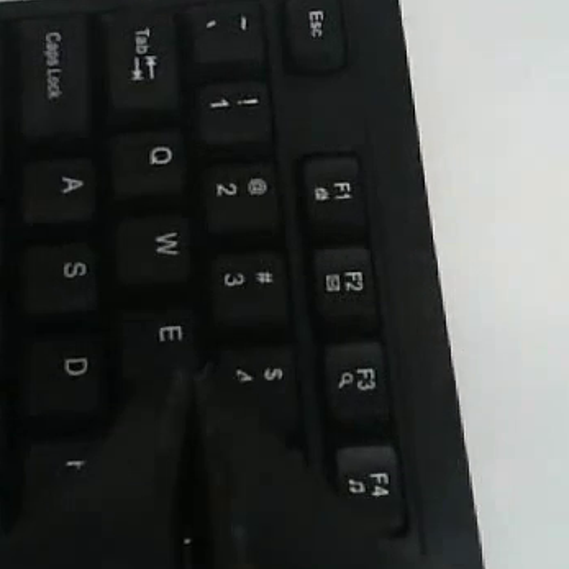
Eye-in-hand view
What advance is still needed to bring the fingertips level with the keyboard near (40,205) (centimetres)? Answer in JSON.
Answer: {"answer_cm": 5.7}
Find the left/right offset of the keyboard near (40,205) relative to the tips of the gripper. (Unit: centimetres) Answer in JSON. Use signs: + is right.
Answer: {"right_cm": -2.9}
